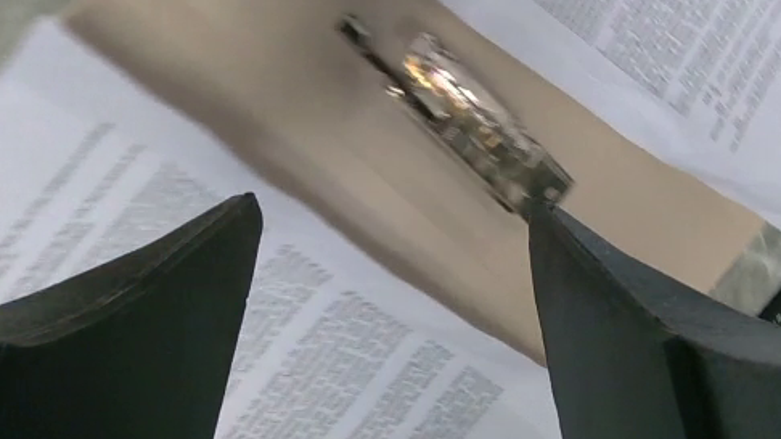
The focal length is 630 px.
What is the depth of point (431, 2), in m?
0.259
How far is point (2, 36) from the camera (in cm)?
21.9
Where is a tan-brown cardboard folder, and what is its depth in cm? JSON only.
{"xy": [219, 7], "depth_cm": 23.7}
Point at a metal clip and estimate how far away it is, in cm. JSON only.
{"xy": [452, 103], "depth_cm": 26.9}
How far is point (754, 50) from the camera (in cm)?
31.0
